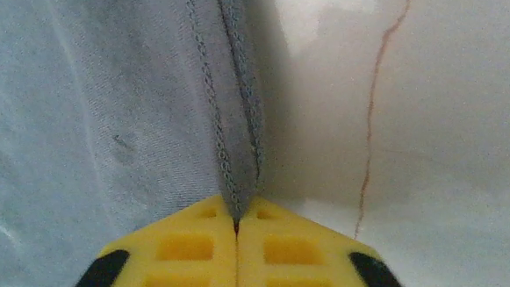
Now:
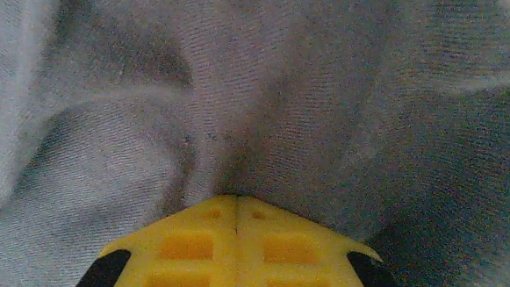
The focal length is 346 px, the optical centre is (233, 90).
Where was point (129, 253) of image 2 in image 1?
on the gripper
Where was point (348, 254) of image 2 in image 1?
on the gripper
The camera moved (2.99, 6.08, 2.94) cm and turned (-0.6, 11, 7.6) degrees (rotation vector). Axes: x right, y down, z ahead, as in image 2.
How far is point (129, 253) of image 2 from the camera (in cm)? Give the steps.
Match in image 1: it moves with the camera, so can't triangulate
Depth by eye ≈ 6.3 cm
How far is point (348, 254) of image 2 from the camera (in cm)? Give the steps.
Match in image 1: it moves with the camera, so can't triangulate
Depth by eye ≈ 6.3 cm
